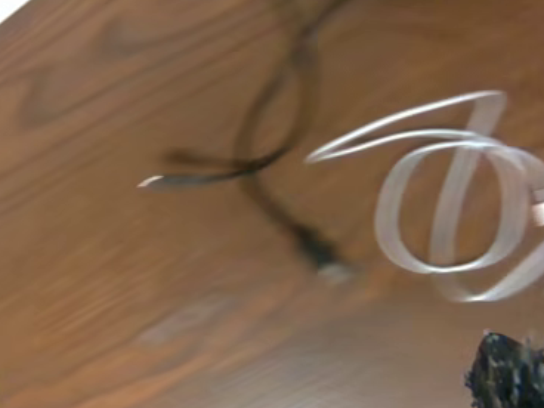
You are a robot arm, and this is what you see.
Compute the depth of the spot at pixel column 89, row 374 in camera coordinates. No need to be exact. ~0.37 meters.
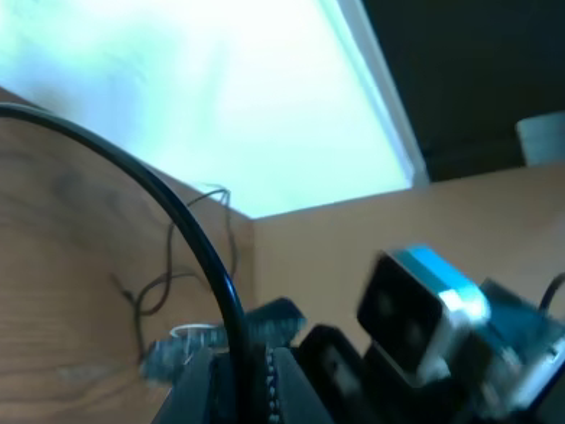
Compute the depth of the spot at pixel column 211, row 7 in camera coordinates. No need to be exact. ~0.44 meters.
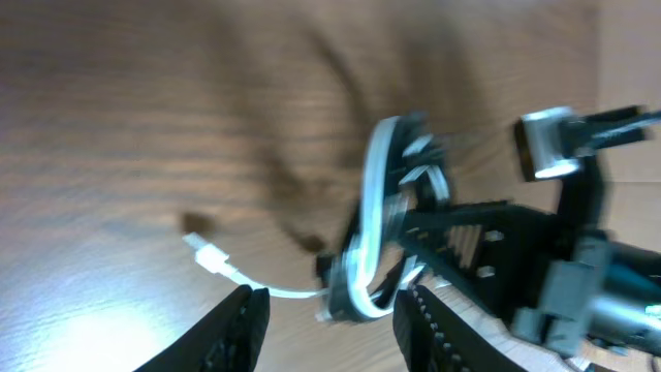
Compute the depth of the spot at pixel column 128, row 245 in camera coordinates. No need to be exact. ~0.19 meters.
